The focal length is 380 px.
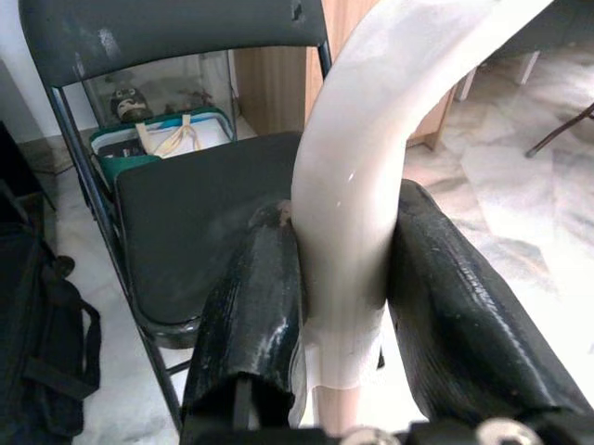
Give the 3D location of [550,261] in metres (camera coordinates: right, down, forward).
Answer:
(0.704, 0.130, 1.050)

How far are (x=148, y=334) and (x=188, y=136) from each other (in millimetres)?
675

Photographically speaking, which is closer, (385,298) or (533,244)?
(385,298)

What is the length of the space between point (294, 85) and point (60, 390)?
2.787ft

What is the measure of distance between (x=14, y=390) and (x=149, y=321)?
309 mm

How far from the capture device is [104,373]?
822mm

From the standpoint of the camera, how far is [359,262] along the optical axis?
0.073 metres

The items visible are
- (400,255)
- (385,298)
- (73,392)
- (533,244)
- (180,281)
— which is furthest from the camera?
(533,244)

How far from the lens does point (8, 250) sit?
77.9 centimetres

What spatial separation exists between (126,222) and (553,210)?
124.2cm

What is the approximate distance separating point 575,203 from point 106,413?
56.88 inches

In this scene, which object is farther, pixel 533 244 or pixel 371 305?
pixel 533 244

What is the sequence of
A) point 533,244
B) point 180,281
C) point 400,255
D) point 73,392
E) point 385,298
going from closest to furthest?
point 400,255 → point 385,298 → point 180,281 → point 73,392 → point 533,244

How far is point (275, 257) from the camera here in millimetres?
65

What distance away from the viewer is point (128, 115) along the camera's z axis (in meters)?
1.197

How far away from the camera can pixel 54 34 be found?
0.485 metres

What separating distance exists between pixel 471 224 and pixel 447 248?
1.189 metres

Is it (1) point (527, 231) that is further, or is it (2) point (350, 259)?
(1) point (527, 231)

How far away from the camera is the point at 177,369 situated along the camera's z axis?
65.4 centimetres

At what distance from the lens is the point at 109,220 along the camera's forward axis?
1.842ft

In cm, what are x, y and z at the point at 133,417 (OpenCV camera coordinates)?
(-33.7, 41.0, 75.9)

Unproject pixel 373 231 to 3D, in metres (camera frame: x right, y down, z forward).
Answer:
(0.014, 0.003, 0.069)

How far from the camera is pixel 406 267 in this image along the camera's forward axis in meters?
0.067
